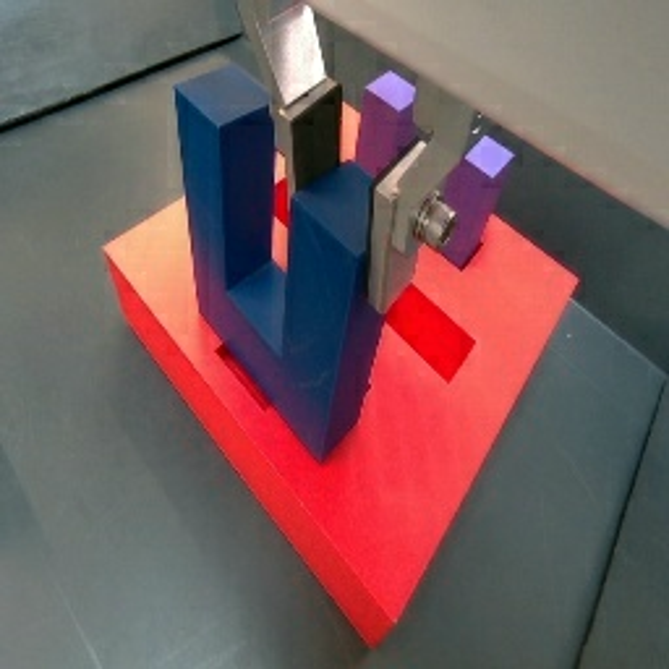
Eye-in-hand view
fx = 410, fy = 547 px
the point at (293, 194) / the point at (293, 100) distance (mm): 22
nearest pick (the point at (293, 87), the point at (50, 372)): point at (293, 87)
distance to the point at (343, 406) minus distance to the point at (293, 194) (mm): 42
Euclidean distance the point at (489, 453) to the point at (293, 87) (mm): 227
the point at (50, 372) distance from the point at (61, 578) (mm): 104
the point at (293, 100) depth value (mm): 127
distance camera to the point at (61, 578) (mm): 211
